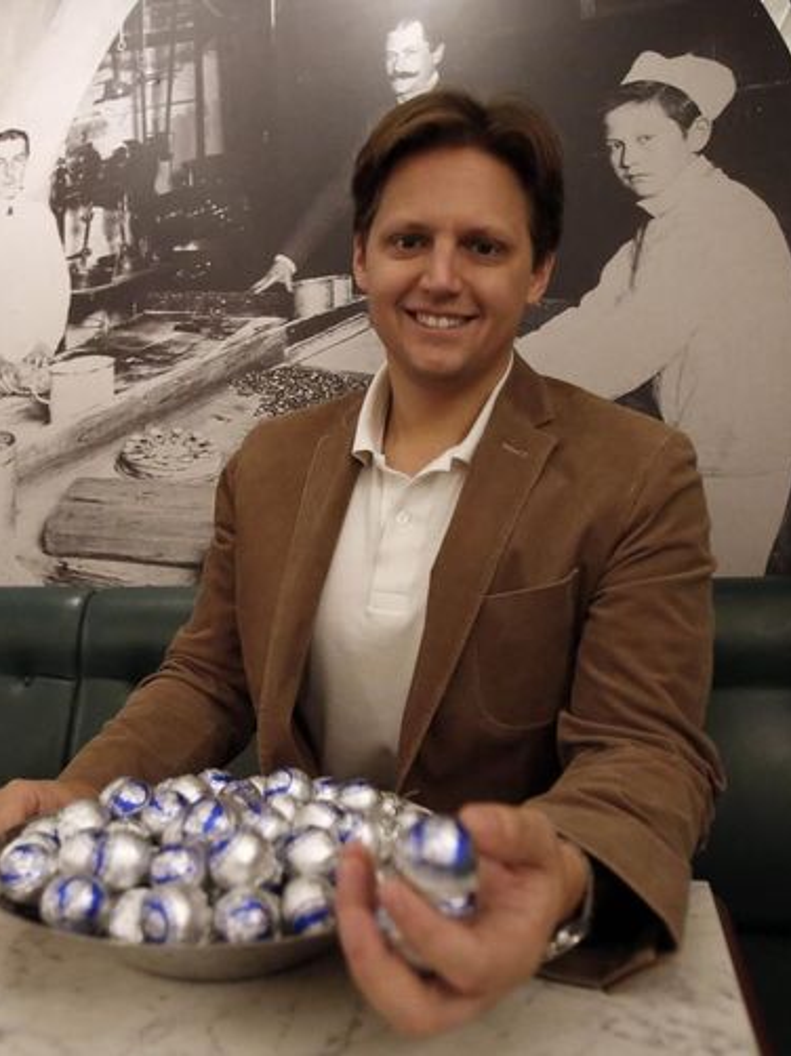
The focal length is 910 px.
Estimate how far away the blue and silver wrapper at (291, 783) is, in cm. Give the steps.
Endpoints: (264, 782), (313, 786)
Actual size ≈ 4.0 cm
Size in pixels = sqrt((313 - 264)^2 + (786 - 782)^2) = 49 px
Depth = focal length * actual size / size in pixels = 910 * 4.0 / 49 = 74.3 cm
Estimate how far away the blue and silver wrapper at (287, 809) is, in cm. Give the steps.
Endpoints: (267, 807), (305, 807)
Actual size ≈ 2.9 cm
Size in pixels = 305 - 267 = 38 px
Depth = focal length * actual size / size in pixels = 910 * 2.9 / 38 = 69.4 cm
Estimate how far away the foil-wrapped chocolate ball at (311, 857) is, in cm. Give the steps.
Endpoints: (284, 853), (338, 853)
Actual size ≈ 3.7 cm
Size in pixels = 338 - 284 = 54 px
Depth = focal length * actual size / size in pixels = 910 * 3.7 / 54 = 62.4 cm
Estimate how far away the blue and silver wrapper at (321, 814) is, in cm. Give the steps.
Endpoints: (297, 813), (342, 818)
Actual size ≈ 3.4 cm
Size in pixels = sqrt((342 - 297)^2 + (818 - 813)^2) = 45 px
Depth = focal length * actual size / size in pixels = 910 * 3.4 / 45 = 68.8 cm
